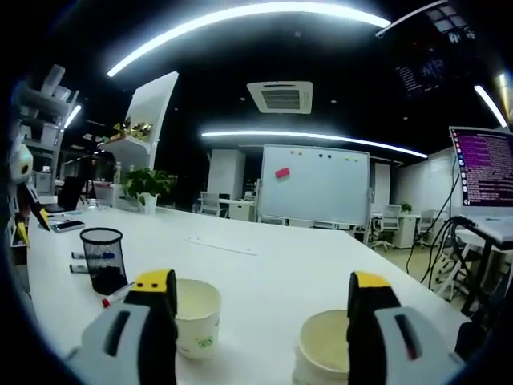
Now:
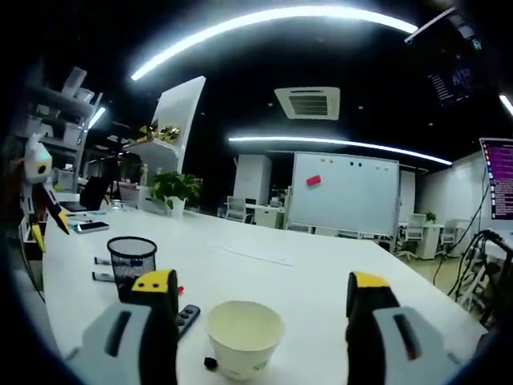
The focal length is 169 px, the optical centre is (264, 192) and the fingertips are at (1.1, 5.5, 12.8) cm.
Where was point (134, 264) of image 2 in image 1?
[106, 256]
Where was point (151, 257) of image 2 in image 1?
[116, 244]
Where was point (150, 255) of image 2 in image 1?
[116, 241]
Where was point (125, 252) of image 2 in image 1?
[94, 239]
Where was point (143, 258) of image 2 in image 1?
[110, 245]
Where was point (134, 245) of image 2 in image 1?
[103, 234]
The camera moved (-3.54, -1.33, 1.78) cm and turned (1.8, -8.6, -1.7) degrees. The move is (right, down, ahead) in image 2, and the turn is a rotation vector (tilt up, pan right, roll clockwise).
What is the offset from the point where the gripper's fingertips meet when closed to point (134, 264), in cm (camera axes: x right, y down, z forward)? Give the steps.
Same point in image 1: (106, 256)
Lens distortion: too large to triangulate
Depth ≈ 16.4 cm
Right of the camera ≈ -17.7 cm
Down from the camera ≈ 9.7 cm
Offset = (right, down, depth) - fingertips = (-17.7, 9.7, 16.4) - (1.1, 5.5, 12.8) = (-18.8, 4.2, 3.6) cm
Between the fingers? no
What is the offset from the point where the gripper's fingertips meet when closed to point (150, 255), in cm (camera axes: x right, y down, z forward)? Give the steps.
Same point in image 1: (116, 241)
Lens distortion: large, but it has little effect on this depth
With the camera's turn undone = (116, 241) rotated by (-1.8, 8.6, 1.7) degrees = (154, 238)
Parallax in y = 238 - 255 = -17 px
Pixels from centre = 238 - 192 = 46 px
Depth = (focal length * move down - pixels from centre * move ahead) / parallax = (169 * (-1.33) - 46 * 1.78) / (-17) = (-224.77 - 81.88) / (-17) = -306.65 / (-17) = 18.0 cm
Right of the camera ≈ -15.5 cm
Down from the camera ≈ 8.6 cm
Offset = (right, down, depth) - fingertips = (-15.5, 8.6, 18.0) - (1.1, 5.5, 12.8) = (-16.6, 3.1, 5.2) cm
Between the fingers? no
